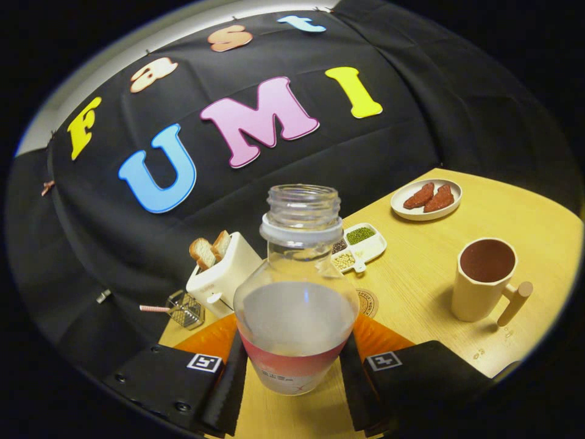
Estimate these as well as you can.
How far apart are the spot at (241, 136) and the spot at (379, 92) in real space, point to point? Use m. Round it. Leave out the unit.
0.64
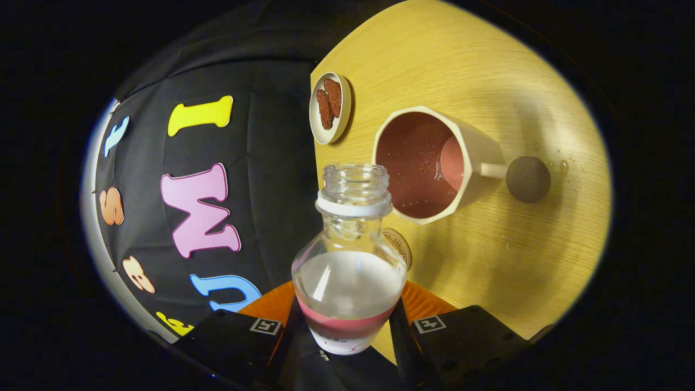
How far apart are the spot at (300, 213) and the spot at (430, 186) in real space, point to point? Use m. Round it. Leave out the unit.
0.56
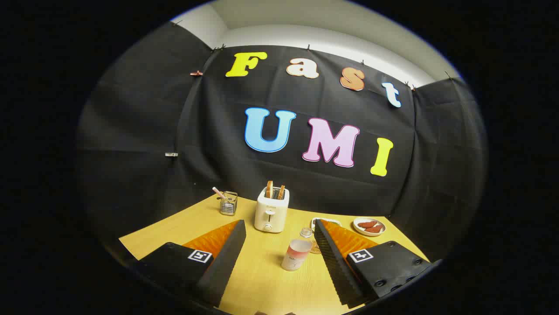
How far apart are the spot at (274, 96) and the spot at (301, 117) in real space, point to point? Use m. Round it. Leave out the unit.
0.24
